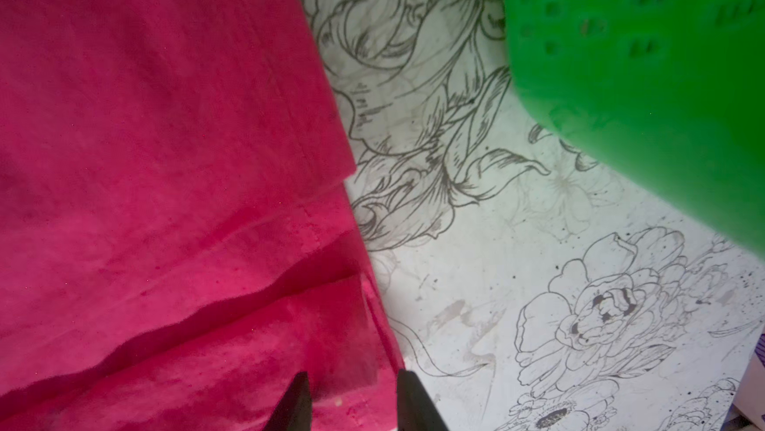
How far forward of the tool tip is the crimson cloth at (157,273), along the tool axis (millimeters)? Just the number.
17
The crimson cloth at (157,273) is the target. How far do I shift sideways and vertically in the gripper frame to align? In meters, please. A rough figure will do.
left: 0.07, up: 0.03
